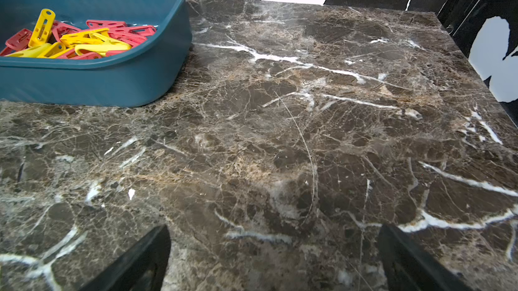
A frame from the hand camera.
### If the image were rotated 180 degrees, which side would the red clothespin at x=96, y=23 be on, right or left?
right

### To get the red clothespin centred in the shot as soon as possible, should the camera turn right or left?
left

